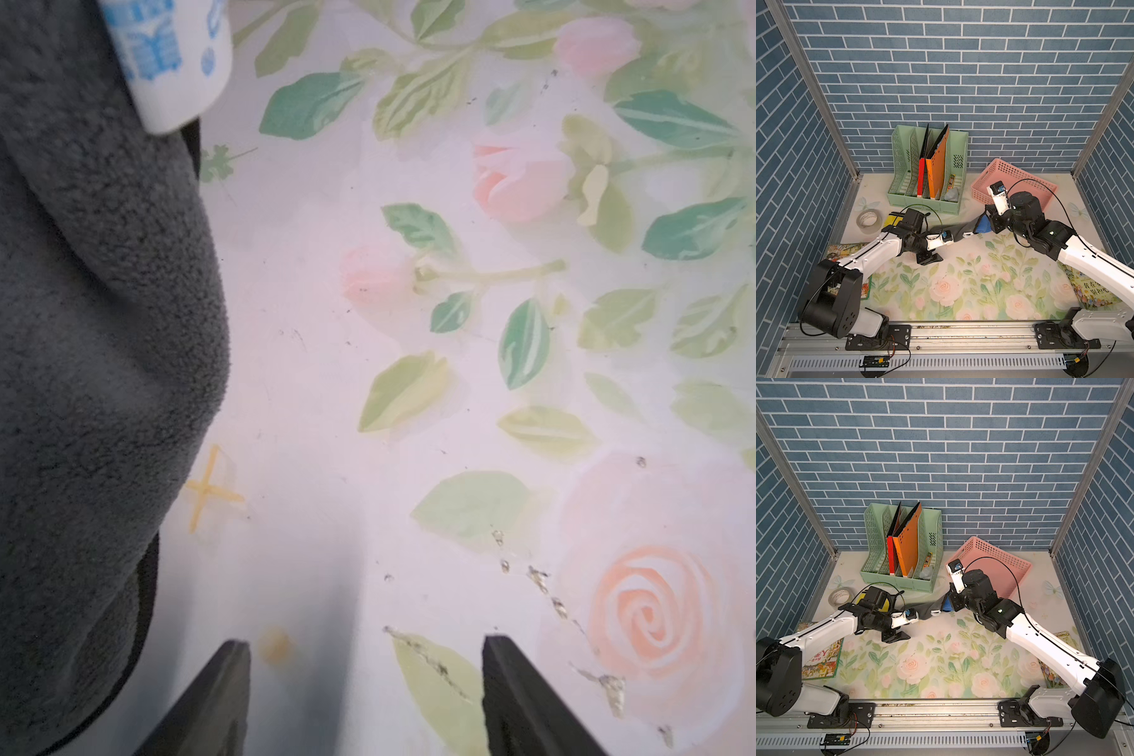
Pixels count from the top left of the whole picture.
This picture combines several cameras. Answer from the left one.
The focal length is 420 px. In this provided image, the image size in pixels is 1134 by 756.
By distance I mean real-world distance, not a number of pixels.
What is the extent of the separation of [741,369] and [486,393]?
10.3cm

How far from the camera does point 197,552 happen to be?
0.528 ft

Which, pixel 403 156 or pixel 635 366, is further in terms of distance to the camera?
pixel 403 156

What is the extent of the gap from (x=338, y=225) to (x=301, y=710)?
182mm

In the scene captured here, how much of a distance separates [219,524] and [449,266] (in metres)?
0.139

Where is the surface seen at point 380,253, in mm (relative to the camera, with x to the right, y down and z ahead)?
(1, -51, 189)

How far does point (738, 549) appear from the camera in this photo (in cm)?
15.8

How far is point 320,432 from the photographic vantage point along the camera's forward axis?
0.563 feet

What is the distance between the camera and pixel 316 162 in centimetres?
20.0

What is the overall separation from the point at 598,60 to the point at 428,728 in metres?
0.279

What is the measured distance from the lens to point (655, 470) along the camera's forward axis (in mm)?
166

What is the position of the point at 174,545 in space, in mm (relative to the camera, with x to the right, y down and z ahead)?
(-80, 62, 162)

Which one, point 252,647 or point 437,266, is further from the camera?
point 437,266

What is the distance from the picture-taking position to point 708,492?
163mm

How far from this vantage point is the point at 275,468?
0.552 ft

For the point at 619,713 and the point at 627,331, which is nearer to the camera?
the point at 619,713

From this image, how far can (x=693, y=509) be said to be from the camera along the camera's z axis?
162mm
